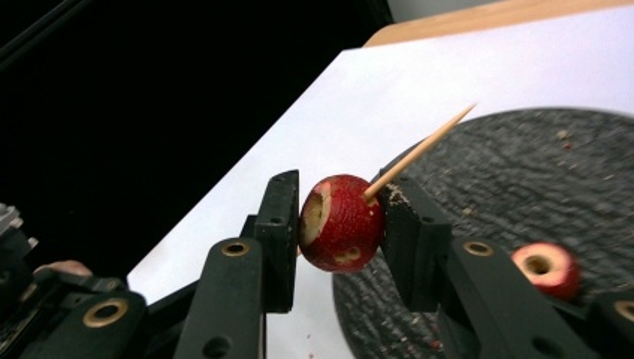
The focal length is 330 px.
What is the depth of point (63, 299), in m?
0.195
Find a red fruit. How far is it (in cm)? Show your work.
Location: (341, 220)
Edges: (341, 174), (341, 271)
Size in pixels = 271 - 174 = 97 px
Physical size ~ 2.8 cm
Distance from the camera = focal length * physical size / size in pixels = 330 * 2.8 / 97 = 9.5 cm
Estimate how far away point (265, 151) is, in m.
0.485
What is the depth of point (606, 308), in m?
0.055
